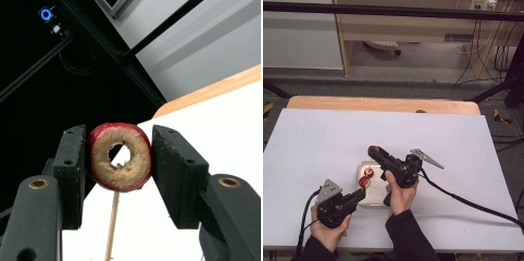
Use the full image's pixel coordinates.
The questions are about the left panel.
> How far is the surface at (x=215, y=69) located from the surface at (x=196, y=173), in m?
1.617 meters.
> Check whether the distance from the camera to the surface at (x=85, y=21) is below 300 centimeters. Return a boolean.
True
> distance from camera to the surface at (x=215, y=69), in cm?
156.2 centimeters.
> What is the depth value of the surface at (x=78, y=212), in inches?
3.0 inches.
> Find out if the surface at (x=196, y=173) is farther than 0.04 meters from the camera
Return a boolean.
True
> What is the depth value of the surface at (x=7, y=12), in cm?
121.0 centimeters.
